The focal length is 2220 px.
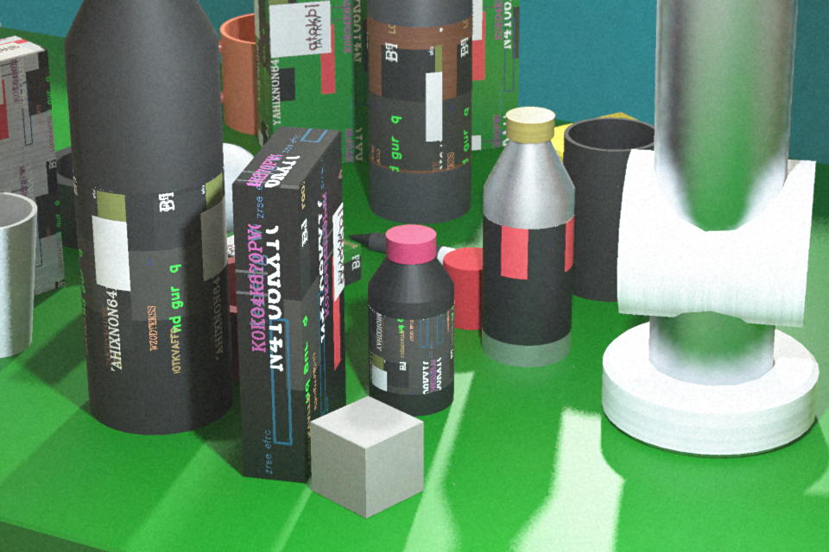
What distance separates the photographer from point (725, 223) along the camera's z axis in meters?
1.250

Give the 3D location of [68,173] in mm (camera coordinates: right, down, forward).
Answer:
(-253, -75, 1625)

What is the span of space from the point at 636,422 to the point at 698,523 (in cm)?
9.7

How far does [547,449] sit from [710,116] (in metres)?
0.227

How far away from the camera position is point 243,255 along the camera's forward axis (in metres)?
1.216

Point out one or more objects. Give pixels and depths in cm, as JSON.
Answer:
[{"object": "box", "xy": [289, 297], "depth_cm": 122.0}, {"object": "block", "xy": [367, 456], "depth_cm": 121.4}]

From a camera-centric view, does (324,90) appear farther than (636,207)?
Yes

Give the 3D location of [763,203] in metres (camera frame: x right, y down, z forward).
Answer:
(0.197, -0.041, 1.248)

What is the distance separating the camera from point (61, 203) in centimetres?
157.0

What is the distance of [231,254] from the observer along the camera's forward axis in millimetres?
1501

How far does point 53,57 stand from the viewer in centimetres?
197.7

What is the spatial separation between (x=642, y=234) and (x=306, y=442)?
0.225 meters

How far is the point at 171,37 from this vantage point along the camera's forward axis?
4.045 ft

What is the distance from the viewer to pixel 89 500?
124.9cm

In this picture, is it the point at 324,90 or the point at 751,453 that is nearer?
the point at 751,453

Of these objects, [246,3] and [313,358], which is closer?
[313,358]

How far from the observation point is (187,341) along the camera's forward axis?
51.25 inches

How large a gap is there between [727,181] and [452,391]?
0.229 metres
